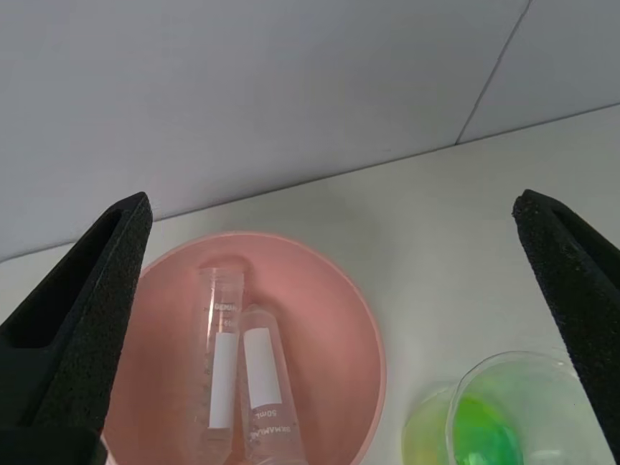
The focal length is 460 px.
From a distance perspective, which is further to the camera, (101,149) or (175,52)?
(101,149)

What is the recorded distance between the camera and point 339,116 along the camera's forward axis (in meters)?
0.32

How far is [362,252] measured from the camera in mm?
355

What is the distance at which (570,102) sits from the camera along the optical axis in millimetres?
411

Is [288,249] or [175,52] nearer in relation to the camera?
[175,52]

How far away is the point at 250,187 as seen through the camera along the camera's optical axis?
14.16 inches

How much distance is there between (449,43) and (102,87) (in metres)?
0.21

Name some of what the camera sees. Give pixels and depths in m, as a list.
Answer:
- pink bowl (342, 341): 0.275 m

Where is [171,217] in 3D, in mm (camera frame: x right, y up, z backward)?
(-108, 12, -357)

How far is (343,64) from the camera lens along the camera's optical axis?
275 millimetres

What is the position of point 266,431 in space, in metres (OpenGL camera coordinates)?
(-0.024, -0.109, -0.254)

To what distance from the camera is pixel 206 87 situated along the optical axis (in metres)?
0.25

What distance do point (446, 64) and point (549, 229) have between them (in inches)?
9.19

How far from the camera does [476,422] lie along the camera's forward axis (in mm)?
302

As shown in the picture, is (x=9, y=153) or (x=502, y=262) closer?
(x=9, y=153)

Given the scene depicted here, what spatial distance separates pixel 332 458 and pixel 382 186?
212 mm

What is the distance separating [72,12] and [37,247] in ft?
0.66

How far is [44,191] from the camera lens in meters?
0.28
